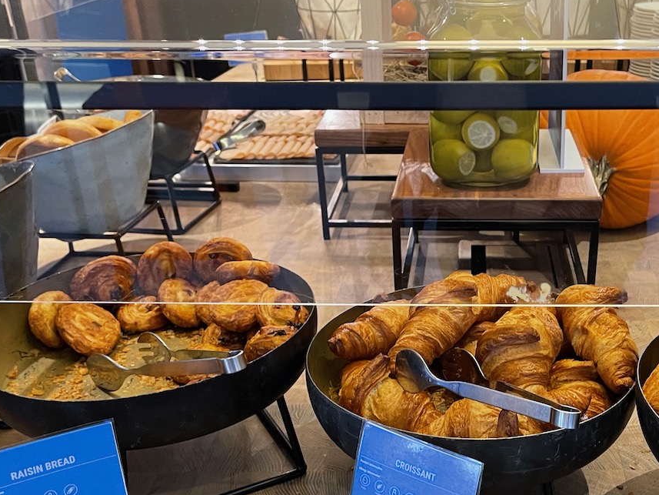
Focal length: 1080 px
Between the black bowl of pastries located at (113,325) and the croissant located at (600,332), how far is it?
52.3 centimeters
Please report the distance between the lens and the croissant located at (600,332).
112.8 centimeters
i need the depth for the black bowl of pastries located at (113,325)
117.2 centimeters
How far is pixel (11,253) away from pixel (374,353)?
36.7 centimeters
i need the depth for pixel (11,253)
92.6 centimeters
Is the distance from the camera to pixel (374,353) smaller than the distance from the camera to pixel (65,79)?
Nope
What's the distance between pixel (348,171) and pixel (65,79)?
22.7 centimeters
